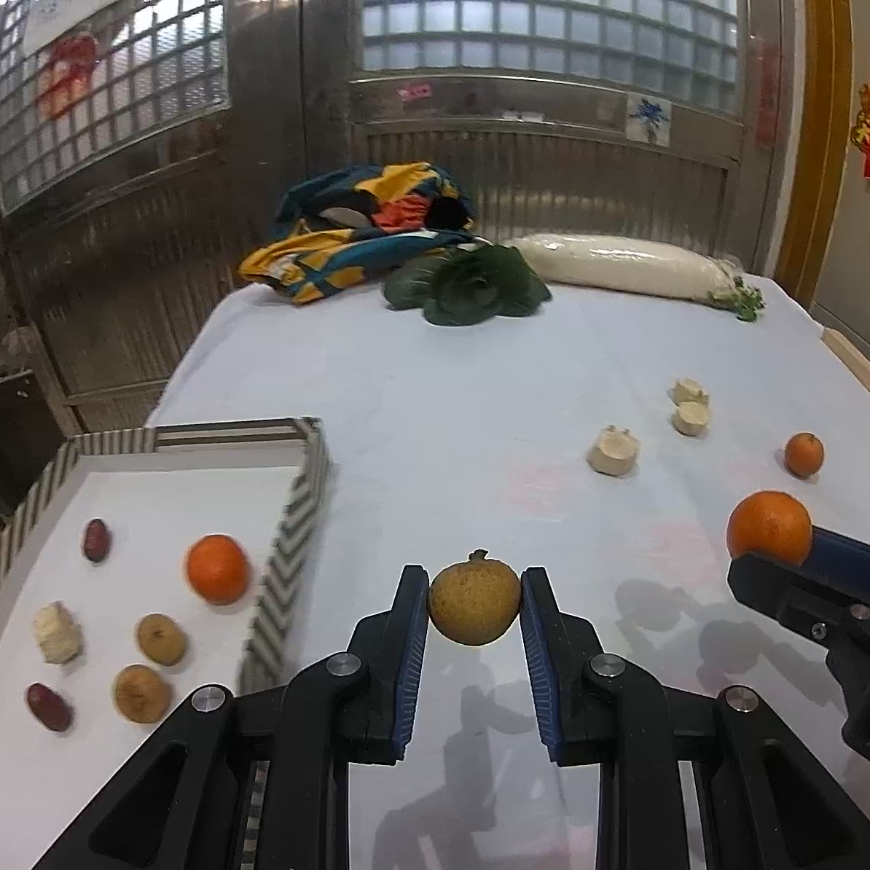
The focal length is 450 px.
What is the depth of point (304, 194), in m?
0.526
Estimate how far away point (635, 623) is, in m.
0.197
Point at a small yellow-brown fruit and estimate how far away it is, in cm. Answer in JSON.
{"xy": [475, 597], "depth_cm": 10.9}
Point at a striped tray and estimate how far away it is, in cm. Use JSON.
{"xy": [260, 669], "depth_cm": 15.2}
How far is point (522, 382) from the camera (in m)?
0.347
